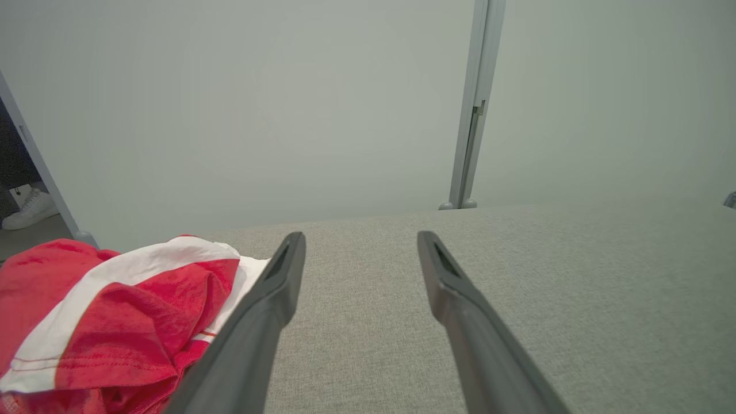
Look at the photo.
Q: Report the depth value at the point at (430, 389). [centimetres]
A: Approximately 20.3cm
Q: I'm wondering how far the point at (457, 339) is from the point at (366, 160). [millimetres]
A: Approximately 652mm
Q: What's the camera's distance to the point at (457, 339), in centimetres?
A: Approximately 7.2cm
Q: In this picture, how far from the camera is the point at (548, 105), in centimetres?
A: Approximately 68.9cm
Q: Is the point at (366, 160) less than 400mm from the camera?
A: No
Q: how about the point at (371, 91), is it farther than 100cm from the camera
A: No
